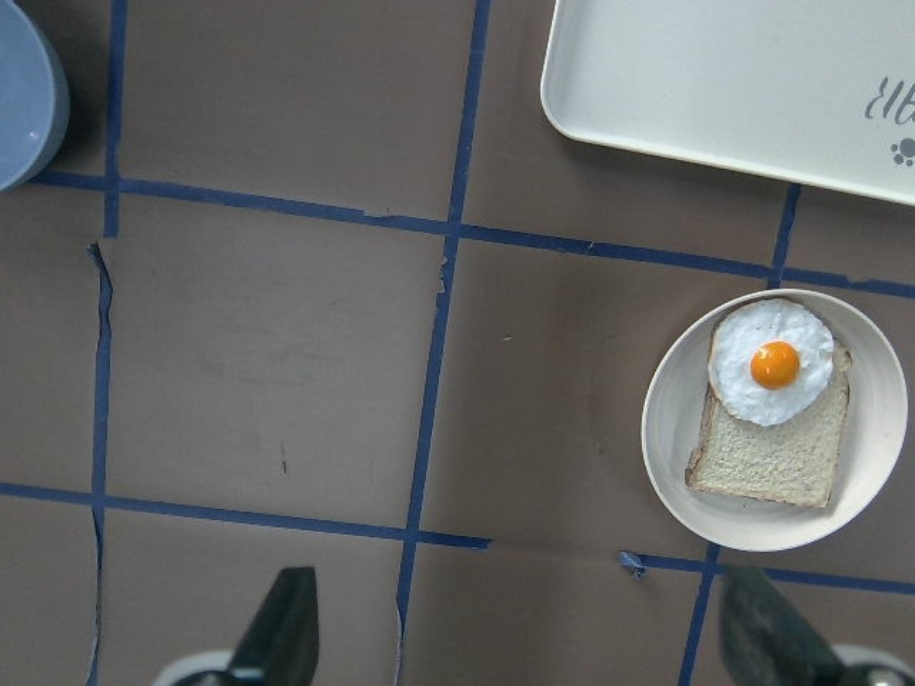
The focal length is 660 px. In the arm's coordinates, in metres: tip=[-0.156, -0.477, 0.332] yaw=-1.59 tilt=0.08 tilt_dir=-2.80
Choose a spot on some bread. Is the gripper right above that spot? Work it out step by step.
Bread: at (782, 463)
Where the gripper would land: (465, 341)
Offset right in the picture ≈ 0.237 m
Offset up in the picture ≈ -0.092 m
Picture right, in the arm's axes = (cos(yaw), sin(yaw)) = (cos(-1.59), sin(-1.59)) = (-0.019, -1.000)
Picture up, in the arm's axes = (-sin(yaw), cos(yaw)) = (1.000, -0.019)
Move = offset right × picture right + offset up × picture up = 0.237 × (-0.019, -1.000) + (-0.092) × (1.000, -0.019) = (-0.097, -0.235) m
Goal = tip + move = (-0.156, -0.477) + (-0.097, -0.235) = (-0.253, -0.712) m
Length of the move = √((-0.097)² + (-0.235)²) = 0.254 m
Lined up (within 0.02 m)? 0.254 ≥ 0.02, so no
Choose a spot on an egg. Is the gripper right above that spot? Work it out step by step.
Egg: at (769, 360)
Where the gripper would land: (465, 341)
Offset right in the picture ≈ 0.212 m
Offset up in the picture ≈ -0.010 m
Picture right, in the arm's axes = (cos(yaw), sin(yaw)) = (cos(-1.59), sin(-1.59)) = (-0.019, -1.000)
Picture up, in the arm's axes = (-sin(yaw), cos(yaw)) = (1.000, -0.019)
Move = offset right × picture right + offset up × picture up = 0.212 × (-0.019, -1.000) + (-0.010) × (1.000, -0.019) = (-0.014, -0.212) m
Goal = tip + move = (-0.156, -0.477) + (-0.014, -0.212) = (-0.170, -0.689) m
Length of the move = √((-0.014)² + (-0.212)²) = 0.212 m
Lined up (within 0.02 m)? 0.212 ≥ 0.02, so no
